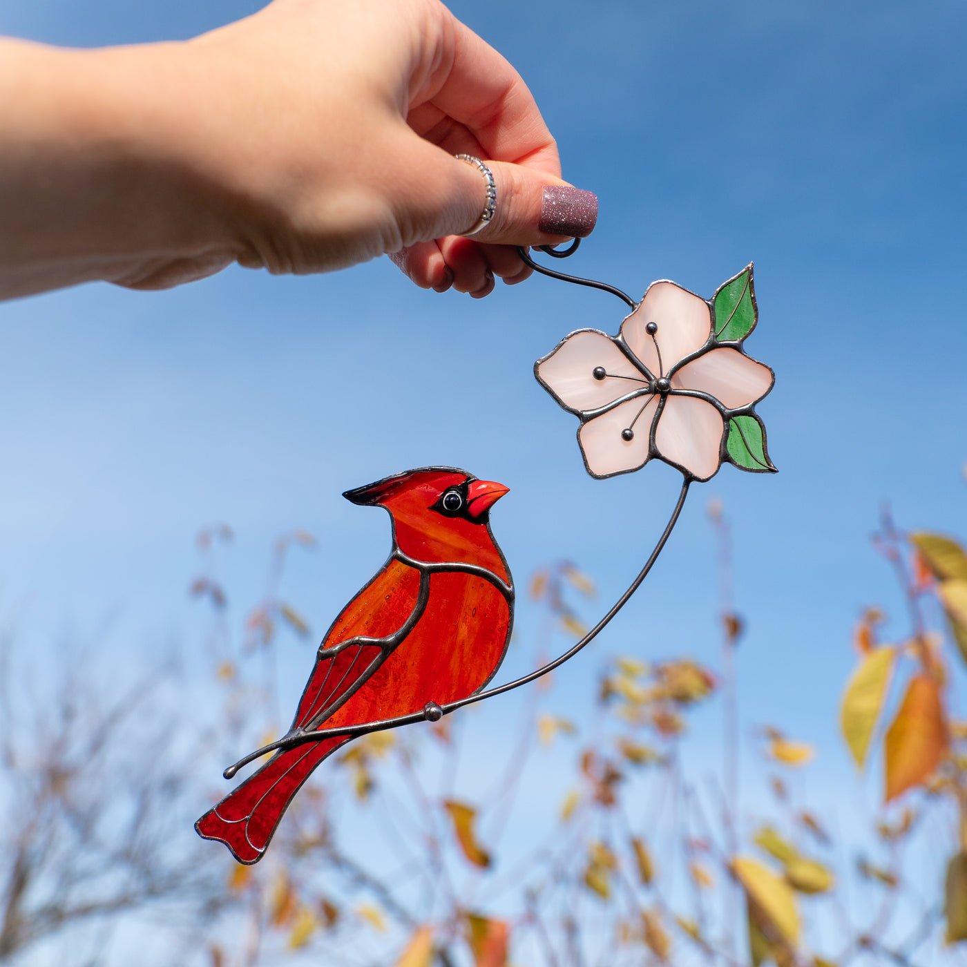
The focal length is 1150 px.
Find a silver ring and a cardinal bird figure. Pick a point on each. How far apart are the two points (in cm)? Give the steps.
Silver ring: pixel (490, 193), depth ≈ 32.9 cm
Cardinal bird figure: pixel (391, 638), depth ≈ 32.0 cm
Gap in the image plane ≈ 12.9 cm
Depth gap = 32.9 - 32.0 = 0.9 cm
Distance = √(gap in the image plane² + depth gap²) = √(12.9² + 0.9²) = 12.9 cm
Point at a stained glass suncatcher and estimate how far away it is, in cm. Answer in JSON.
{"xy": [461, 557], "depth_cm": 32.7}
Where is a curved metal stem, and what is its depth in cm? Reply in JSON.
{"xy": [490, 693], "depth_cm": 31.6}
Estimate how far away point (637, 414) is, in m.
0.355
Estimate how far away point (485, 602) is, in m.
0.327
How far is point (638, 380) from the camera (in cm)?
35.7
